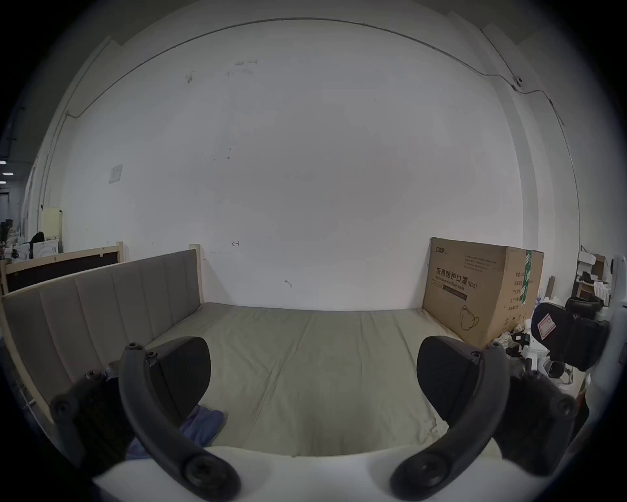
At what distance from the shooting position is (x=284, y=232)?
1058 millimetres

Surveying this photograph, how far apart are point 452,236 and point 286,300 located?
48.21 inches

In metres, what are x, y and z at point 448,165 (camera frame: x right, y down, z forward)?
(0.974, -0.624, 1.015)

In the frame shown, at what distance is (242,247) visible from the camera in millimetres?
1063

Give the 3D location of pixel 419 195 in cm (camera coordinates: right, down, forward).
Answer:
(68.6, -36.3, 104.5)

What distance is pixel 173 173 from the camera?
986 millimetres

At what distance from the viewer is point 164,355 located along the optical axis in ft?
0.166

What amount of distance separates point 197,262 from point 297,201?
0.728 metres

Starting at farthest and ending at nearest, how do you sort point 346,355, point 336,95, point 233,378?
point 336,95 > point 346,355 > point 233,378

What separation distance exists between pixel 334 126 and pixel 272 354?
4.135ft

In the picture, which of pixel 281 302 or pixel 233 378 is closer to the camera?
pixel 233 378

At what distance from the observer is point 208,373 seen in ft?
0.244

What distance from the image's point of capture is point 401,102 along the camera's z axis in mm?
956

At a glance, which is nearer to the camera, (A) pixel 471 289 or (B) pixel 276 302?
(A) pixel 471 289

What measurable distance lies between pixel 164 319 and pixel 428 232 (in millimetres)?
1597

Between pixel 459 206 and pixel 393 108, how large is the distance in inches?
33.18

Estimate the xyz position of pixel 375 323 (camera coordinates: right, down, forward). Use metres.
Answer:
(0.336, 0.390, 0.933)

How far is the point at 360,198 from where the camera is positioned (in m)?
1.042

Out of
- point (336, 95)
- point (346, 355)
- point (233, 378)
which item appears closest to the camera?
point (233, 378)

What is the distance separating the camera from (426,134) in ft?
3.239

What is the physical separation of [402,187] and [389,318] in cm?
80.0

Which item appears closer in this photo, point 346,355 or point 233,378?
point 233,378

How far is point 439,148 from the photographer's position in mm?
999
